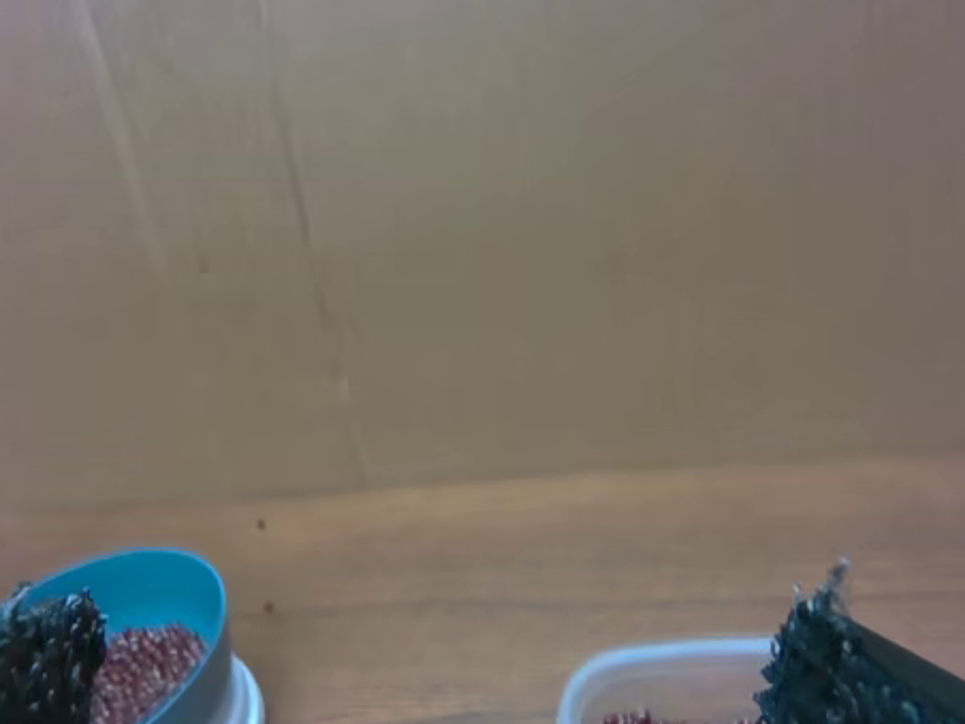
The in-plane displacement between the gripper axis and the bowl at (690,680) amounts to 12.5 centimeters to the right and 21.5 centimeters down.
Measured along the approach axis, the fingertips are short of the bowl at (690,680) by 18.7 centimeters.
